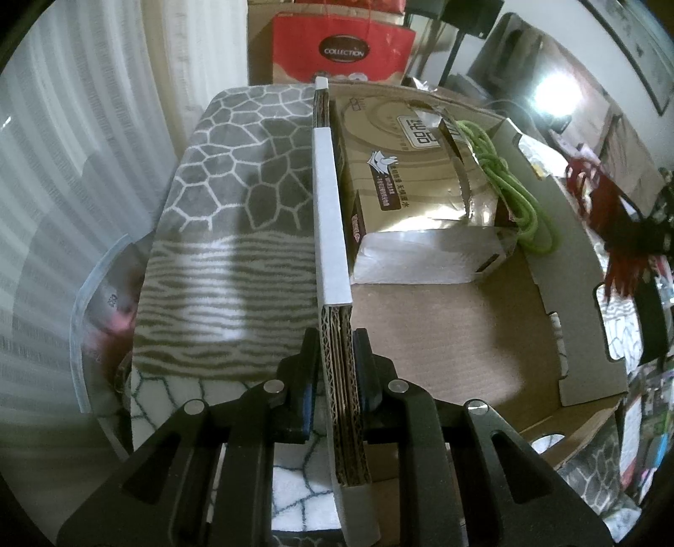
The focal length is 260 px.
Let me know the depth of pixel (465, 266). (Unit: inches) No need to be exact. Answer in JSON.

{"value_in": 5}

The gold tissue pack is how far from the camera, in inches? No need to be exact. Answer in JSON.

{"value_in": 4}

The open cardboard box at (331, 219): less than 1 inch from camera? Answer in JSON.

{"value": false}

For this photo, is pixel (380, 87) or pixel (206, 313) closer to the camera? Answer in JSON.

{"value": "pixel (206, 313)"}

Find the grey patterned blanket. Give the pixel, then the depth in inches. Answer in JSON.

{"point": [236, 202], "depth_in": 7}

